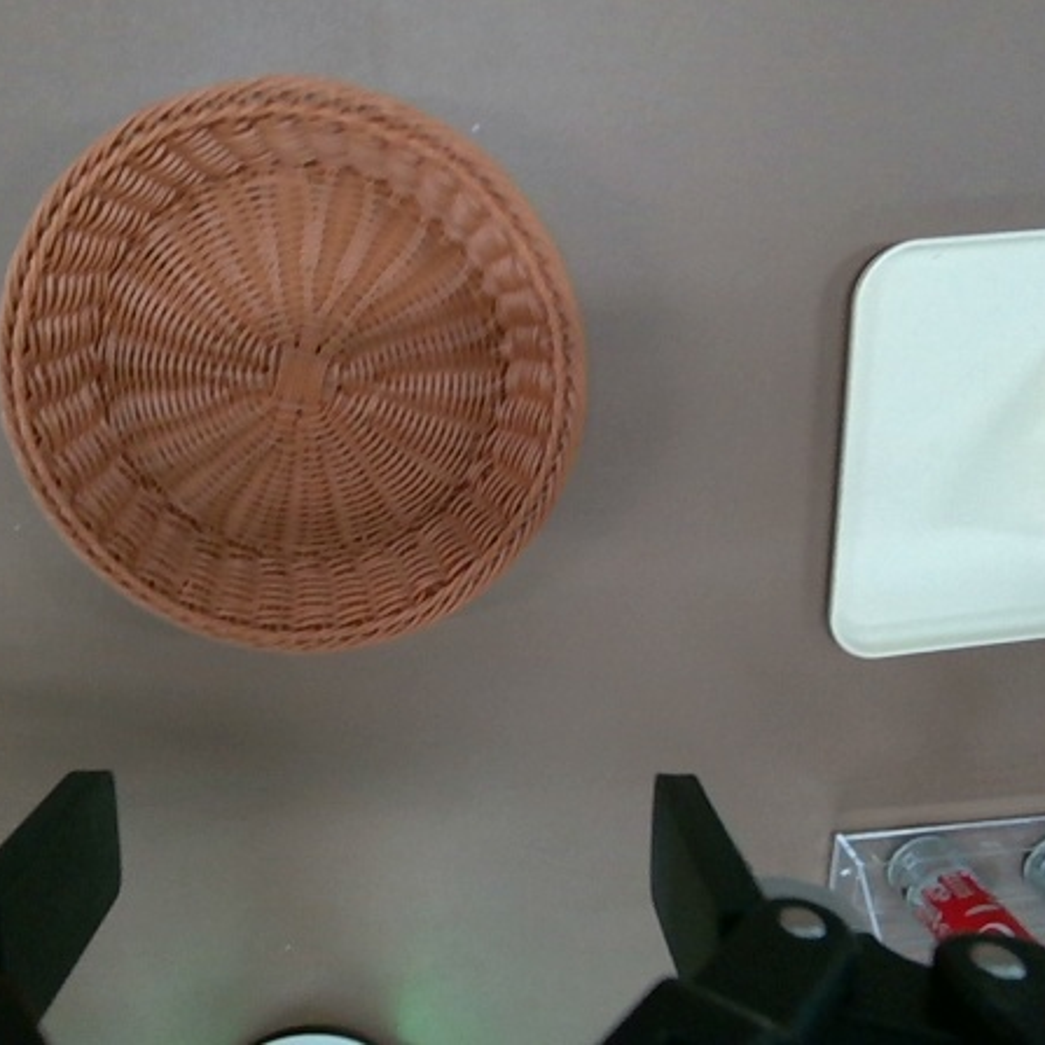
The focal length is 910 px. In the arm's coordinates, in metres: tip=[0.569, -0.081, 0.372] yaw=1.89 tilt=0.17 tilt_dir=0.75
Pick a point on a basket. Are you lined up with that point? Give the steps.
Basket: at (293, 365)
Where the gripper would land: (388, 390)
Gap right in the image ≈ -0.051 m
Gap up in the image ≈ 0.015 m
Image right, in the arm's axes = (cos(yaw), sin(yaw)) = (cos(1.89), sin(1.89)) = (-0.314, 0.949)
Image up, in the arm's axes = (-sin(yaw), cos(yaw)) = (-0.949, -0.314)
Move = gap right · image right + gap up · image up = -0.051 · (-0.314, 0.949) + 0.015 · (-0.949, -0.314) = (0.002, -0.053) m
Goal = tip + move = (0.569, -0.081) + (0.002, -0.053) = (0.571, -0.134) m
Distance to move = √(0.002² + (-0.053)²) = 0.053 m
Lined up (within 0.02 m)? 0.053 ≥ 0.02, so no
